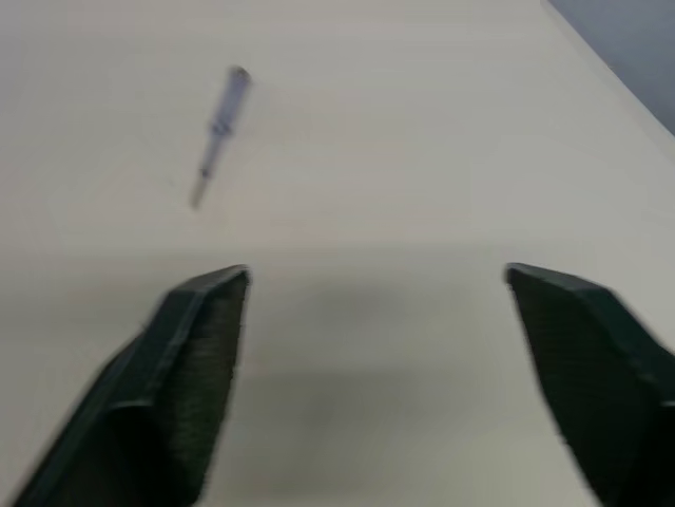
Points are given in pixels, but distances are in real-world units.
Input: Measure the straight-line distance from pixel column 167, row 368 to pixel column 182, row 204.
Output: 15.2 centimetres
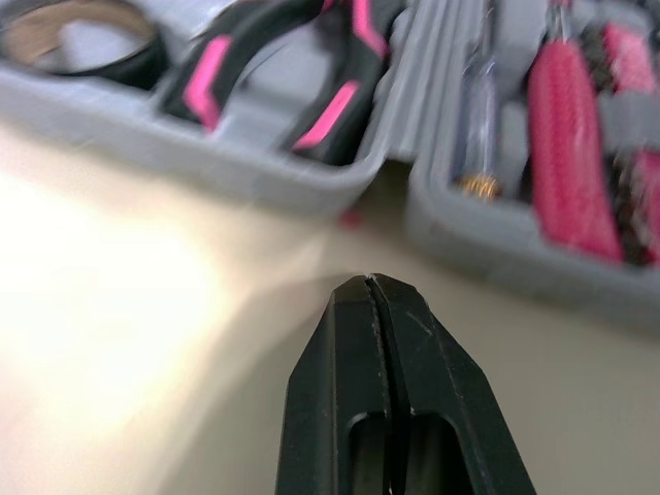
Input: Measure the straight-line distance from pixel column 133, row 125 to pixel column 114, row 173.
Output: 1.2 centimetres
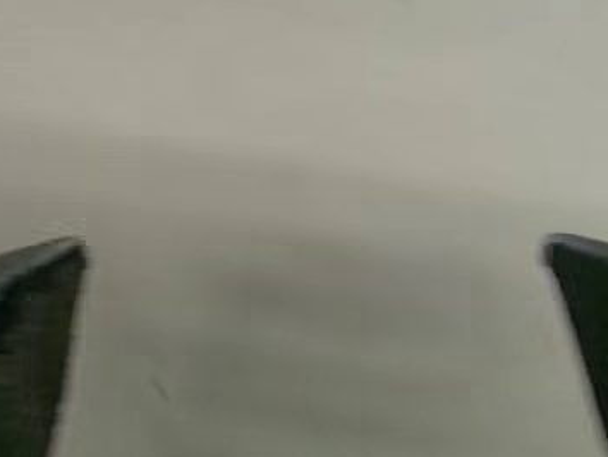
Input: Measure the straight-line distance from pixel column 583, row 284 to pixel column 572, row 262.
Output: 0.4 centimetres
